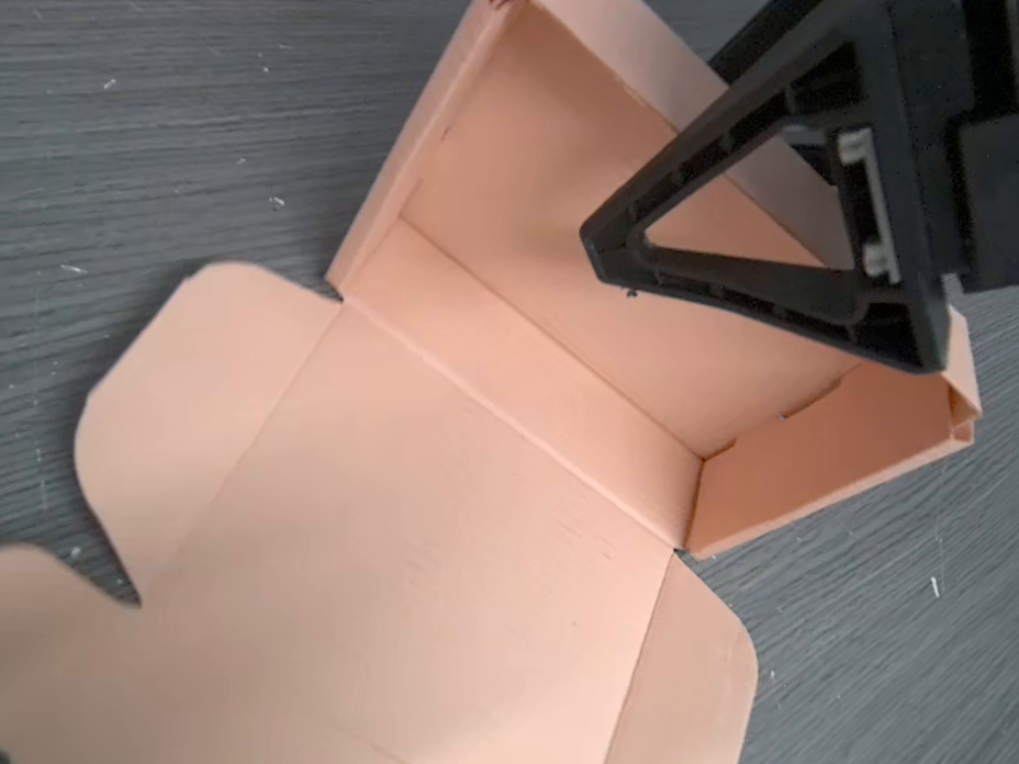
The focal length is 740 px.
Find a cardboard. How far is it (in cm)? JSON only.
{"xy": [421, 687], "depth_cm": 20.8}
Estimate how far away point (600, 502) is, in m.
0.252
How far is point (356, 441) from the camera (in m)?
0.217
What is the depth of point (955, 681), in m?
0.318
